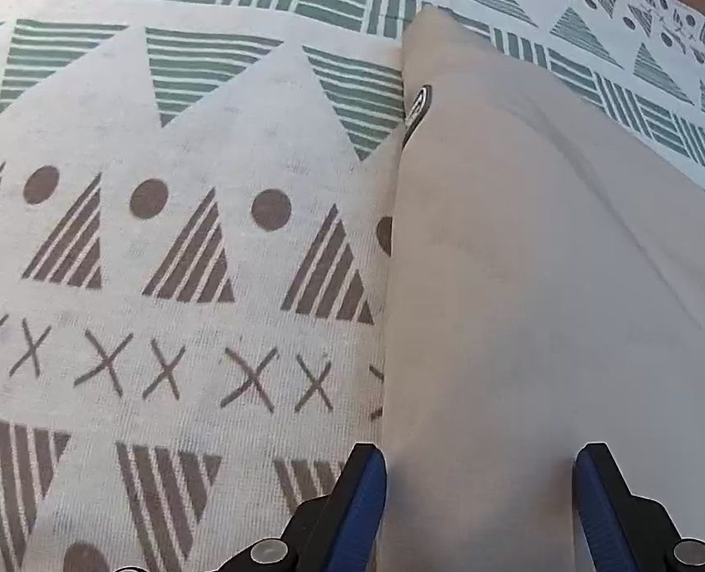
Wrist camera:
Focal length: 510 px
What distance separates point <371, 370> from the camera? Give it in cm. 14.8
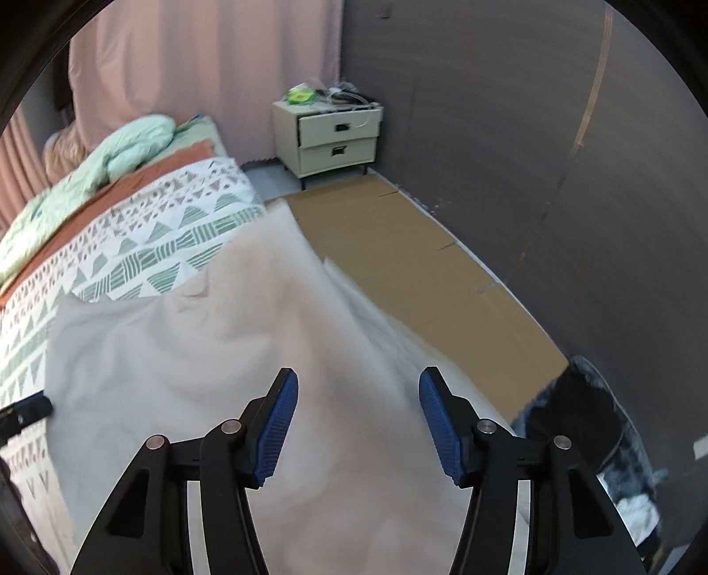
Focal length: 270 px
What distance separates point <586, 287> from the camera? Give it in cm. 64.1
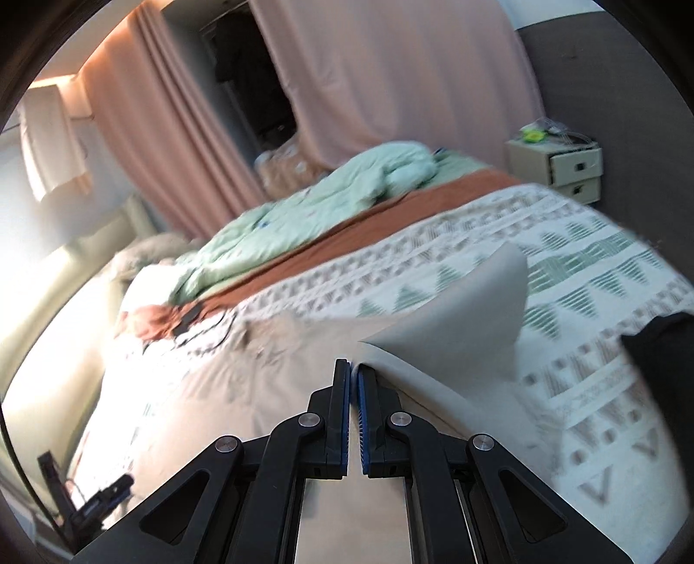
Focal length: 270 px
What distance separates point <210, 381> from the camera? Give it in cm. 49.8
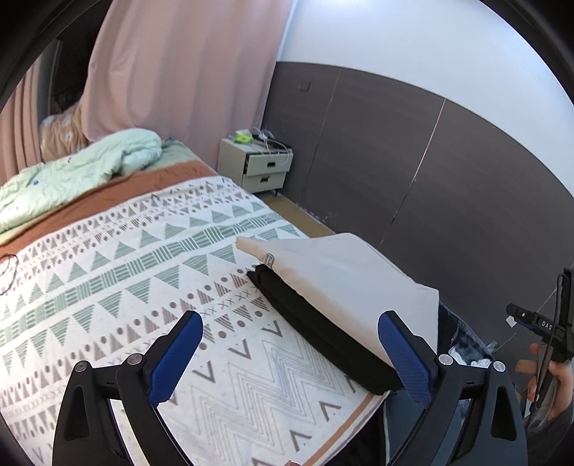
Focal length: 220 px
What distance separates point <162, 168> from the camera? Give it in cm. 85.9
